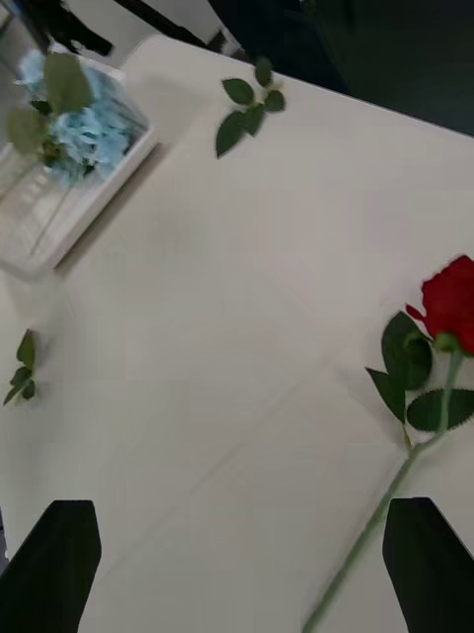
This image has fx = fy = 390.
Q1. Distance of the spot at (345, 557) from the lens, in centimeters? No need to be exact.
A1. 30 cm

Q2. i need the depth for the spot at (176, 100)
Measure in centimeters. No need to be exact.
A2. 71 cm

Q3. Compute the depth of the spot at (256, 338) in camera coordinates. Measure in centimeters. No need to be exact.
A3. 42 cm

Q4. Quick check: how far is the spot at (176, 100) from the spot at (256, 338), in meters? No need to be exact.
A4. 0.53 m

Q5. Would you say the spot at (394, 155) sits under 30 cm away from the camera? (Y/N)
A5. N

